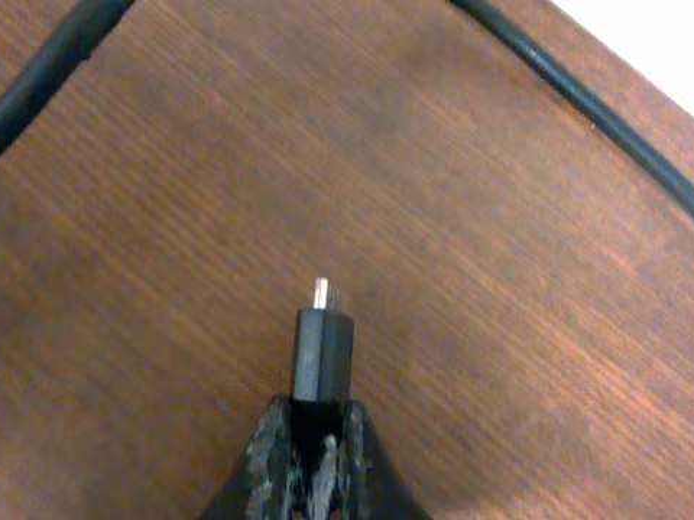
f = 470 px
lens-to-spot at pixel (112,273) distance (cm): 10.3
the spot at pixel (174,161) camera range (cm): 11.2
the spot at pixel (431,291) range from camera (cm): 11.7
